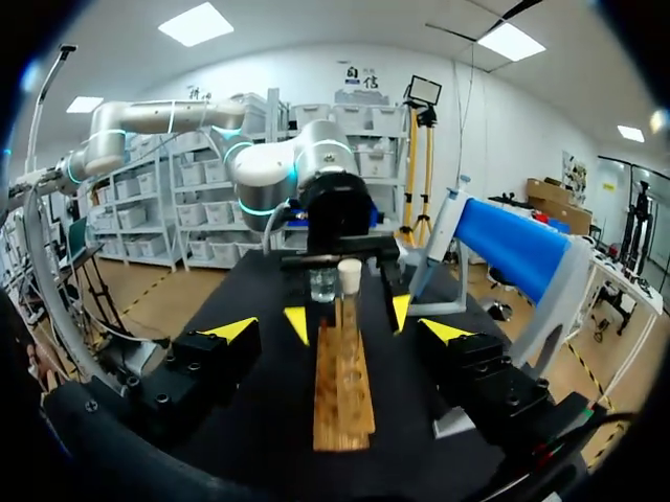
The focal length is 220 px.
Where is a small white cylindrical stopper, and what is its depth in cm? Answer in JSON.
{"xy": [350, 267], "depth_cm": 19.6}
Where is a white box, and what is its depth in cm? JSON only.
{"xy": [192, 213], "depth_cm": 188.7}
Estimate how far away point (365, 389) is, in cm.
20.1
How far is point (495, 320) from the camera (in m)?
1.421
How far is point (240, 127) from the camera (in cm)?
56.7
